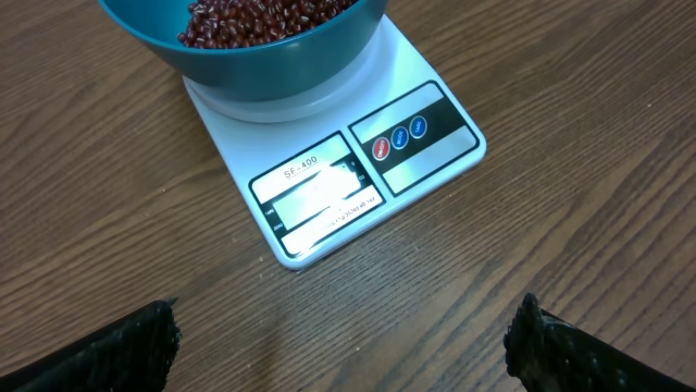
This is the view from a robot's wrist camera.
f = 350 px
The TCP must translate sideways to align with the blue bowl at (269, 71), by four centimetres left.
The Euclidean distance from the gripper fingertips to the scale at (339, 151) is fifteen centimetres.
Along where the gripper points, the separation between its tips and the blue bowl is eleven centimetres.
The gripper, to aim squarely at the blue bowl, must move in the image up.
